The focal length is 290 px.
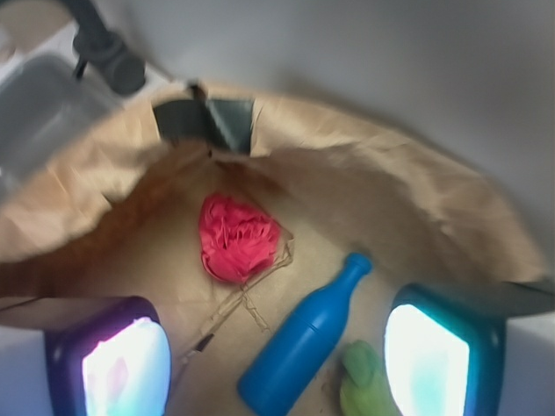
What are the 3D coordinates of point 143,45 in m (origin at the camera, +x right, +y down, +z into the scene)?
(-0.121, -0.148, 0.250)

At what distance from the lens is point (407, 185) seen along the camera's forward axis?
0.421 feet

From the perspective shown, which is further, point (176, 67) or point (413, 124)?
point (176, 67)

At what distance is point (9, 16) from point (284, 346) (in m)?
0.432

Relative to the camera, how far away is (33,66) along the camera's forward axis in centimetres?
26.5

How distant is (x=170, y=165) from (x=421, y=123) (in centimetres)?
14.7

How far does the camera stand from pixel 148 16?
213 millimetres

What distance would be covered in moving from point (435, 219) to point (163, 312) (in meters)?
0.170

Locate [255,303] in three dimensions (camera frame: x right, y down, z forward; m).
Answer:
(-0.014, 0.064, 0.194)

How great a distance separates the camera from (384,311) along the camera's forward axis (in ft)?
0.639

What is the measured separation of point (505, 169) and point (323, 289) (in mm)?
115

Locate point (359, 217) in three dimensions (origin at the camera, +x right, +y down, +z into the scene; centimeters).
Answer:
(5.3, 0.6, 19.0)

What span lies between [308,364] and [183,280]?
9.7 cm

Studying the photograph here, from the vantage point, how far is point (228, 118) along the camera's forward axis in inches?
4.39

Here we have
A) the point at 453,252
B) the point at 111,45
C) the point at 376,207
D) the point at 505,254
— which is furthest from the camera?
the point at 111,45

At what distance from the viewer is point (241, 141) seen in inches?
4.61

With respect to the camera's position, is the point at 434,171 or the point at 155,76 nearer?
the point at 434,171

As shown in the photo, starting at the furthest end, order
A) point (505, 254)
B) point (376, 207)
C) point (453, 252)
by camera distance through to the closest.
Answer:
point (376, 207), point (453, 252), point (505, 254)

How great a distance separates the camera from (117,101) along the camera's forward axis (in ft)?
0.853

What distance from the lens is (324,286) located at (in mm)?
188

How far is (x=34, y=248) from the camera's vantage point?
9.0 cm

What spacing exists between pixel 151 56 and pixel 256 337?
257 mm

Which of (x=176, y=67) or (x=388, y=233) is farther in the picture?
(x=176, y=67)
